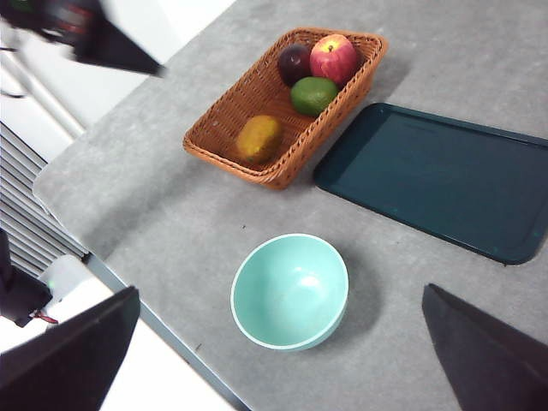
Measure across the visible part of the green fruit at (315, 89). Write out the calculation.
Actual span ~ 6.1 cm
Opposite edges: (296, 110), (327, 78)
Apparent span = sqrt((327 - 296)**2 + (110 - 78)**2) = 45 px
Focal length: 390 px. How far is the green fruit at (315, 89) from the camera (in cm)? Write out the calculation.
Distance from the camera = focal length * actual span / apparent span = 390 * 6.1 / 45 = 52.9 cm
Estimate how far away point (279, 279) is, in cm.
43.3
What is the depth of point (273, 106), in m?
0.62
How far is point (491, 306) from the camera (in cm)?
36.0
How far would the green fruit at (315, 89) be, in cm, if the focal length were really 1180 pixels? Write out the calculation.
Distance from the camera = focal length * actual span / apparent span = 1180 * 6.1 / 45 = 160.0 cm
